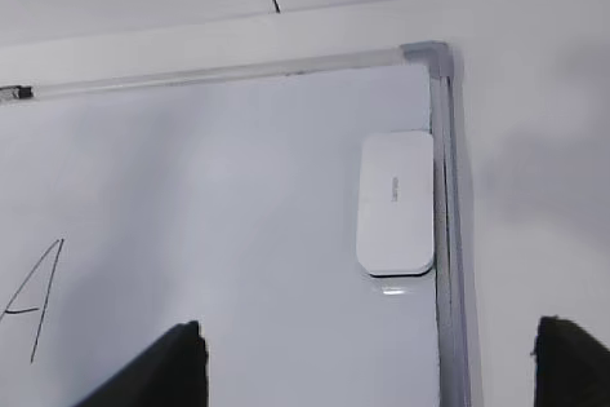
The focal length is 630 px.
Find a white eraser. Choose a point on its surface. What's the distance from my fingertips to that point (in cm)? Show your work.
Where the fingertips would meet: pixel (367, 361), depth ≈ 12.1 cm
White eraser: pixel (393, 233), depth ≈ 48.7 cm
Forward = object depth − fingertip depth = 48.7 − 12.1 = 36.6 cm
Right of the fingertips ≈ 1.7 cm
Down from the fingertips ≈ -2.2 cm
Distance = √(forward² + right² + down²) = √(36.6² + 1.7² + (-2.2)²) = 36.7 cm
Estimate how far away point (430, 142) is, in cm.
52.2
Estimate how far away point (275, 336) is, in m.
0.50
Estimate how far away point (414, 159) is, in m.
0.51
